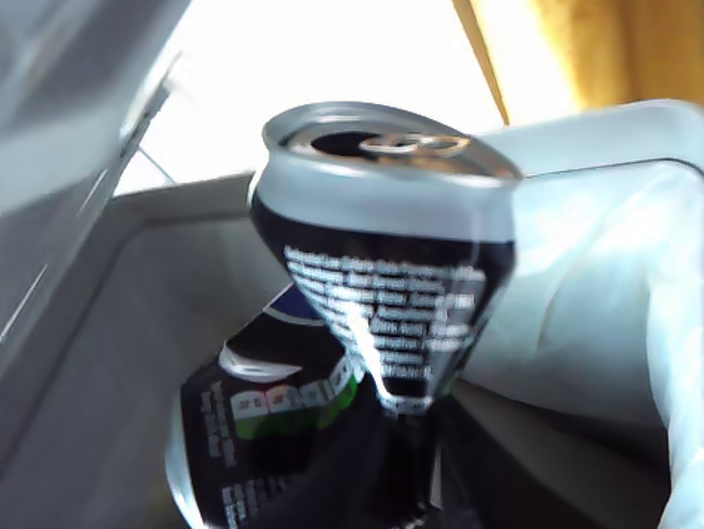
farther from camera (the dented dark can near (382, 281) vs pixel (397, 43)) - pixel (397, 43)
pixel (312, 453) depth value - 14.0 cm
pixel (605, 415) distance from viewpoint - 39.6 cm
